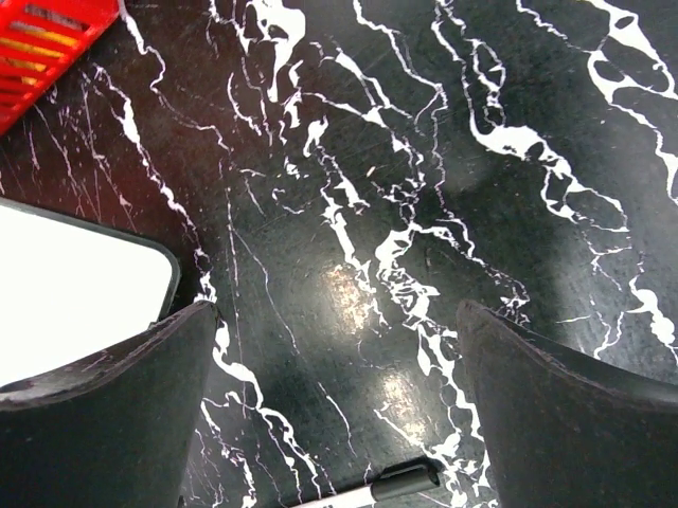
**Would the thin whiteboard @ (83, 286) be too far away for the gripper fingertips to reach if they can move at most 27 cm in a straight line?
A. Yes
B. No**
B. No

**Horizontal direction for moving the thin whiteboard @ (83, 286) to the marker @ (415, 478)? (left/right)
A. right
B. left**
A. right

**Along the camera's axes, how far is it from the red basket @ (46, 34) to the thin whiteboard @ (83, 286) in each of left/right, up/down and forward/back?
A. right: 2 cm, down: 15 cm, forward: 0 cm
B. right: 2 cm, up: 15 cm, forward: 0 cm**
A. right: 2 cm, down: 15 cm, forward: 0 cm

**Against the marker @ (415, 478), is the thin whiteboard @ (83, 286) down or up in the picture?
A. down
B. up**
B. up

